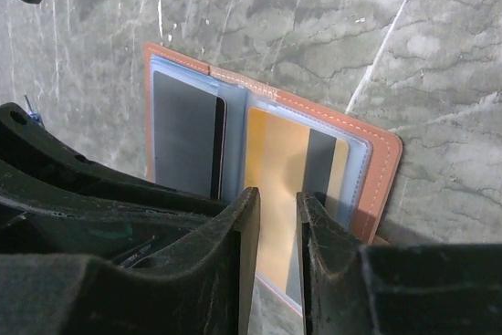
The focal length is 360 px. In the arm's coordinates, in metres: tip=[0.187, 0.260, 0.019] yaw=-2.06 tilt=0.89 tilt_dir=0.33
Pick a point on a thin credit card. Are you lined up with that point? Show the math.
Thin credit card: at (292, 159)
Spot straight below the gripper: (298, 186)
Gap right in the picture ≈ -0.004 m
Gap up in the picture ≈ 0.012 m
Picture right, in the arm's axes = (cos(yaw), sin(yaw)) = (cos(-2.06), sin(-2.06)) = (-0.470, -0.883)
Picture up, in the arm's axes = (-sin(yaw), cos(yaw)) = (0.883, -0.470)
Move = gap right * picture right + gap up * picture up = -0.004 * (-0.470, -0.883) + 0.012 * (0.883, -0.470) = (0.012, -0.002) m
Target = tip + move = (0.187, 0.260) + (0.012, -0.002) = (0.199, 0.258) m
Length of the move = sqrt(0.012^2 + (-0.002)^2) = 0.012 m
Lined up (within 0.02 m)? 0.012 < 0.02, so yes
